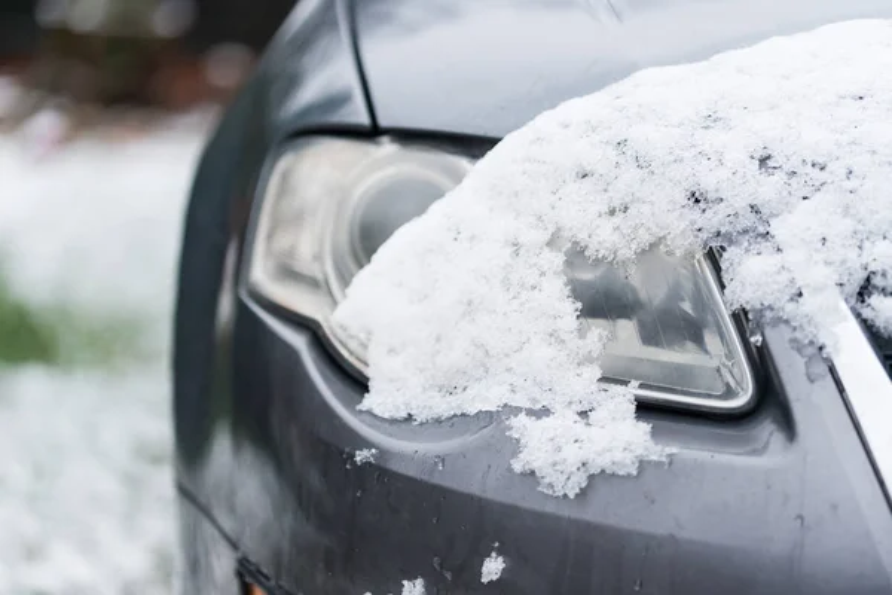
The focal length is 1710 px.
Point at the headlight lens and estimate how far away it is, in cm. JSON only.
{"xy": [399, 186], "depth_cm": 155.2}
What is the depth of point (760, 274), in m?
1.331
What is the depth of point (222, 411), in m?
1.636
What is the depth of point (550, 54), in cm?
154.9
